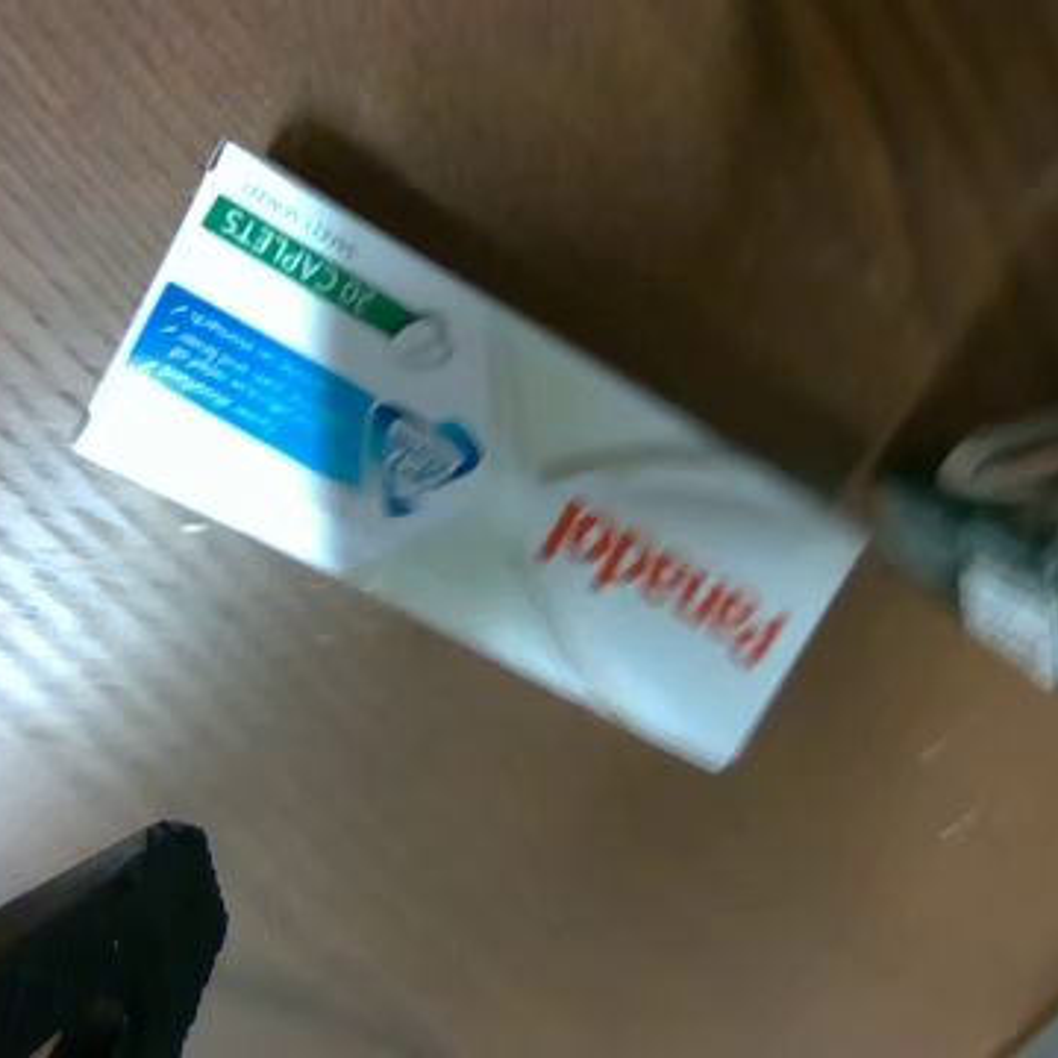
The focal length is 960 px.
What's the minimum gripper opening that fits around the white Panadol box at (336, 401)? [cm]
About 5.0cm.
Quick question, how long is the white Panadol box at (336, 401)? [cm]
Around 12.1cm long.
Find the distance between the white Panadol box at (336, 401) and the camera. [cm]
The white Panadol box at (336, 401) sits about 14.5cm away.
